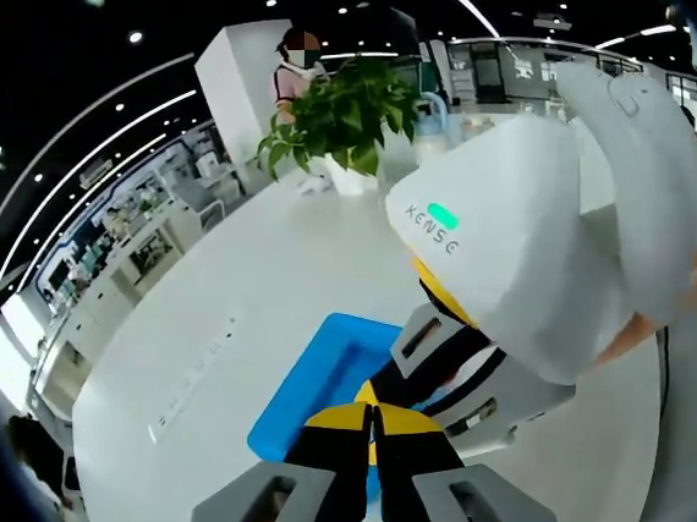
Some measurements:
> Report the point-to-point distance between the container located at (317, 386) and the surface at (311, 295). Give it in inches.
6.5 inches or so.
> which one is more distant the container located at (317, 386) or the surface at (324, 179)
The farther one is the surface at (324, 179).
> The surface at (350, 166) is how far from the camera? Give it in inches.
The depth is 21.7 inches.
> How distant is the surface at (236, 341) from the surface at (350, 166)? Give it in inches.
Straight line: 16.6 inches.
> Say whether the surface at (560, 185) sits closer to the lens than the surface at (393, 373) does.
Yep
